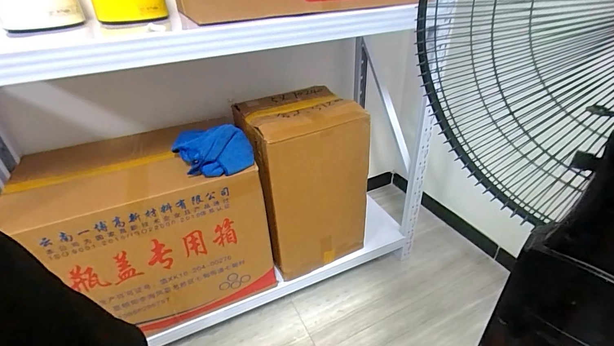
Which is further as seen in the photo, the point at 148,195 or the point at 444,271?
the point at 444,271

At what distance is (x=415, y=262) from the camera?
1.279 meters

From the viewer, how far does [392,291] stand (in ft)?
3.830

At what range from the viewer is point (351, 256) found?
115.2cm

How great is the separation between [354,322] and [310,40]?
0.883m

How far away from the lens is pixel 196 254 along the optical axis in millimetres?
839

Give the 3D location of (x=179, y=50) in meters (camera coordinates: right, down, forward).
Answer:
(-0.235, -0.226, 0.592)

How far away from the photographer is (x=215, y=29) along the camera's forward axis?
621 millimetres

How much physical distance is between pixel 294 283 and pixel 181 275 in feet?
1.213

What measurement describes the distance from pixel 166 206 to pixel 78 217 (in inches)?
6.75

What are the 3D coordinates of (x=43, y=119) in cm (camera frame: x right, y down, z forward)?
(-74.8, -15.1, 90.9)

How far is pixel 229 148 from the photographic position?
30.45 inches

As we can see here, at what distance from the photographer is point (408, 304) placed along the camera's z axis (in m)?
1.130

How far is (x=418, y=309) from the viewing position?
111.6cm

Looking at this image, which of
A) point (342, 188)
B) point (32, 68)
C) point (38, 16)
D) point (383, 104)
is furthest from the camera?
point (383, 104)

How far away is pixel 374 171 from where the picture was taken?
1.637 m

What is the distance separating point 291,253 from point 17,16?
2.850 feet

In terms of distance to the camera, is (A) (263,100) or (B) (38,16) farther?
(A) (263,100)

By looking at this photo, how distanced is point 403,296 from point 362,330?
8.25 inches

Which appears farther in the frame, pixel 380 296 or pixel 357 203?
pixel 380 296

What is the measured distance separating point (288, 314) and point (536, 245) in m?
0.989

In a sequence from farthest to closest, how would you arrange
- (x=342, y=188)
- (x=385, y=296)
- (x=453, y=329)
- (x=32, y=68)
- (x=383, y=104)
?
(x=383, y=104), (x=385, y=296), (x=453, y=329), (x=342, y=188), (x=32, y=68)

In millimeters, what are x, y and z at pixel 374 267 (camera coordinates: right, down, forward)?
(266, 368, 1258)
